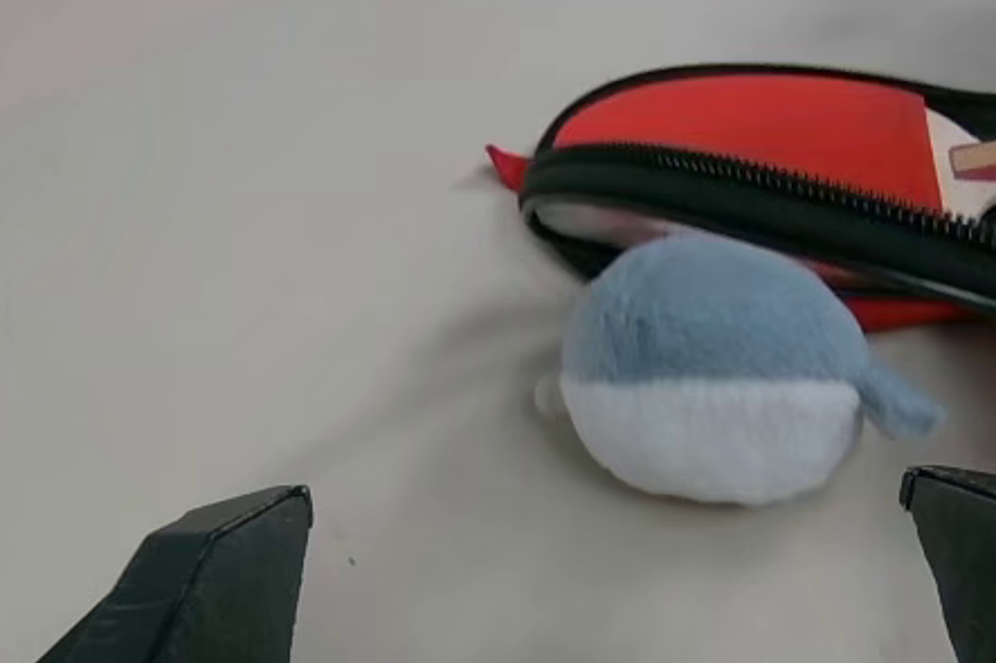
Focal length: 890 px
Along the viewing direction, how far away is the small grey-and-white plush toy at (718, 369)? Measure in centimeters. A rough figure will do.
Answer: 19cm
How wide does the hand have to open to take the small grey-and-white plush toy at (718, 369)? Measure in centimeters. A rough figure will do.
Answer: 6cm
